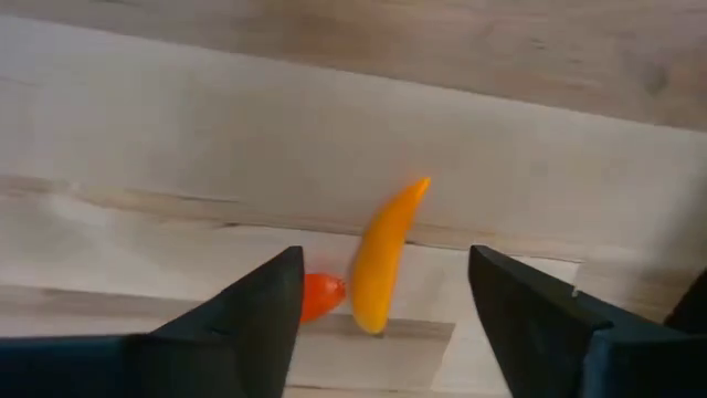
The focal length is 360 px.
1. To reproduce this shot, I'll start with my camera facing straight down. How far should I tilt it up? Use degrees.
29
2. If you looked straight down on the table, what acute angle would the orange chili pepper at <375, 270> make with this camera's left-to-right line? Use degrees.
74
